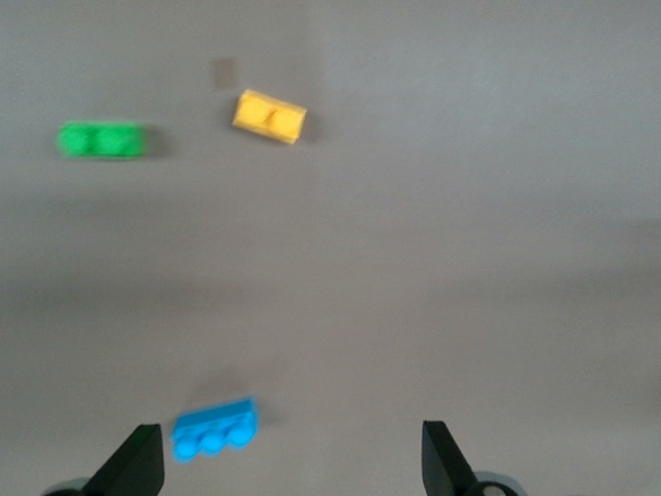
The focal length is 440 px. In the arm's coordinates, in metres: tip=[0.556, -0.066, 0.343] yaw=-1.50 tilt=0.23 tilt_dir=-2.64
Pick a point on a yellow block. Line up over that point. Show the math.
Yellow block: pixel (277, 119)
Going straight down, the gripper lands at: (282, 230)
Gap right in the picture ≈ -0.001 m
Gap up in the picture ≈ 0.118 m
Picture right, in the arm's axes = (cos(yaw), sin(yaw)) = (cos(-1.50), sin(-1.50)) = (0.071, -0.997)
Picture up, in the arm's axes = (-sin(yaw), cos(yaw)) = (0.997, 0.071)
Move = gap right · picture right + gap up · picture up = -0.001 · (0.071, -0.997) + 0.118 · (0.997, 0.071) = (0.118, 0.009) m
Goal = tip + move = (0.556, -0.066) + (0.118, 0.009) = (0.674, -0.057) m
Length of the move = √(0.118² + 0.009²) = 0.118 m
Lined up already (within 0.02 m)? 0.118 ≥ 0.02, so no
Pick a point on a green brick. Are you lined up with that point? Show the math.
Green brick: pixel (81, 140)
Going straight down, the gripper lands at: (282, 230)
Gap right in the picture ≈ -0.180 m
Gap up in the picture ≈ 0.104 m
Picture right, in the arm's axes = (cos(yaw), sin(yaw)) = (cos(-1.50), sin(-1.50)) = (0.071, -0.997)
Picture up, in the arm's axes = (-sin(yaw), cos(yaw)) = (0.997, 0.071)
Move = gap right · picture right + gap up · picture up = -0.180 · (0.071, -0.997) + 0.104 · (0.997, 0.071) = (0.091, 0.187) m
Goal = tip + move = (0.556, -0.066) + (0.091, 0.187) = (0.647, 0.121) m
Length of the move = √(0.091² + 0.187²) = 0.208 m
Lined up (within 0.02 m)? 0.208 ≥ 0.02, so no
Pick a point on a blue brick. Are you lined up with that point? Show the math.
Blue brick: pixel (226, 424)
Going straight down, the gripper lands at: (282, 230)
Gap right in the picture ≈ -0.077 m
Gap up in the picture ≈ -0.222 m
Picture right, in the arm's axes = (cos(yaw), sin(yaw)) = (cos(-1.50), sin(-1.50)) = (0.071, -0.997)
Picture up, in the arm's axes = (-sin(yaw), cos(yaw)) = (0.997, 0.071)
Move = gap right · picture right + gap up · picture up = -0.077 · (0.071, -0.997) + (-0.222) · (0.997, 0.071) = (-0.227, 0.061) m
Goal = tip + move = (0.556, -0.066) + (-0.227, 0.061) = (0.329, -0.005) m
Length of the move = √((-0.227)² + 0.061²) = 0.235 m
Lined up (within 0.02 m)? 0.235 ≥ 0.02, so no
